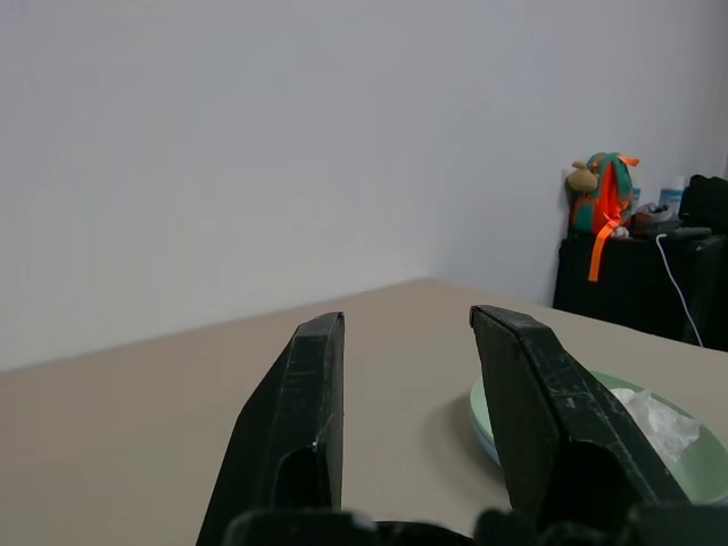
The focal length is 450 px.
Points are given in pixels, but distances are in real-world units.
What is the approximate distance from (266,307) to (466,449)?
40.8 cm

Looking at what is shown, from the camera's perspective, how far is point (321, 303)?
0.72 m

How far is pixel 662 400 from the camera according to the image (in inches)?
15.48

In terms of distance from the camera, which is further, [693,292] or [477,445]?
[693,292]

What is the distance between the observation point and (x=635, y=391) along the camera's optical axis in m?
0.41

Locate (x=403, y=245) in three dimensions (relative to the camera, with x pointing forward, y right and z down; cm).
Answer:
(83.4, 7.4, -5.6)

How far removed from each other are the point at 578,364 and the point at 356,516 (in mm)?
43

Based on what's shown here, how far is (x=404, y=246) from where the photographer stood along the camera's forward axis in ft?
2.74

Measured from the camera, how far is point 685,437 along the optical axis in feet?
1.14

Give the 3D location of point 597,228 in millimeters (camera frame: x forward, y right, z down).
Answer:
(1055, 555, -112)

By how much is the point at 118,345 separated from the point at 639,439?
58.9 centimetres

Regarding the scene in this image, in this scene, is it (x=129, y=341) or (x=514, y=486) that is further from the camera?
(x=129, y=341)

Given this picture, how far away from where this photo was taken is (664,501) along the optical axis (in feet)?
0.20

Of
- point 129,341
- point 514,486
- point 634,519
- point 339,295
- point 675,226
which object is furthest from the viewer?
point 675,226

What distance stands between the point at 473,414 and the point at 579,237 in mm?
862

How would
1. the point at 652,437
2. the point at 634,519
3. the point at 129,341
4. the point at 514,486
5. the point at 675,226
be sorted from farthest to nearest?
1. the point at 675,226
2. the point at 129,341
3. the point at 652,437
4. the point at 514,486
5. the point at 634,519

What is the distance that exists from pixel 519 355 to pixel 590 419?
0.01m

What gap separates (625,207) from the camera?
41.52 inches

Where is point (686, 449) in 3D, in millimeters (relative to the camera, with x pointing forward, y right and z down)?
(343, 251, 136)

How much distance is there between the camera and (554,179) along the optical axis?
3.432 feet

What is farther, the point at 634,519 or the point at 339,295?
the point at 339,295

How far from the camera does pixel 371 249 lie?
79.0cm
